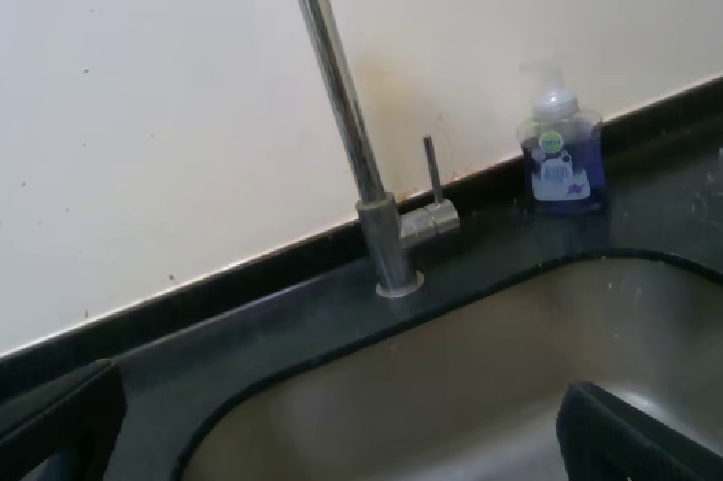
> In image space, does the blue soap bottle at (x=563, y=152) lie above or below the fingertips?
above
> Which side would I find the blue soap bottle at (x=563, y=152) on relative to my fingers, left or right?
right
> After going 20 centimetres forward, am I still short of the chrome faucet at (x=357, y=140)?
yes
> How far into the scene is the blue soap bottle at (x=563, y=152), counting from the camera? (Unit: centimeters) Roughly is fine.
39 centimetres
